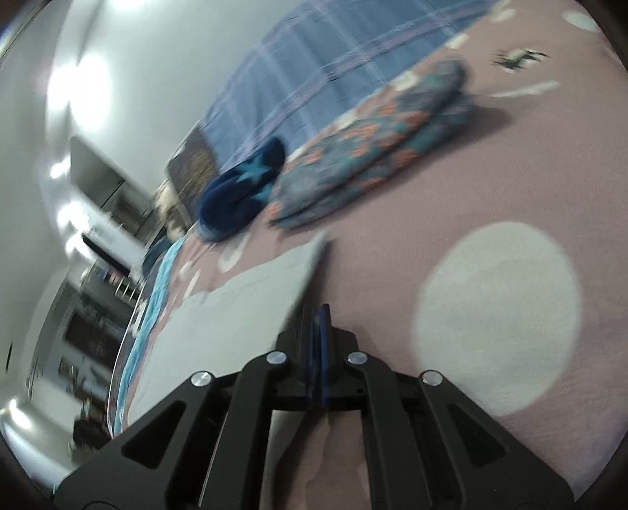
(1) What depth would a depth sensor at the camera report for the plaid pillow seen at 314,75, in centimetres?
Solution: 68.5 centimeters
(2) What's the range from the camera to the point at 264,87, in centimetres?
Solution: 80.1 centimeters
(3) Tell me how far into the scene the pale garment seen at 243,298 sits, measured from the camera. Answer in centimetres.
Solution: 21.0 centimeters
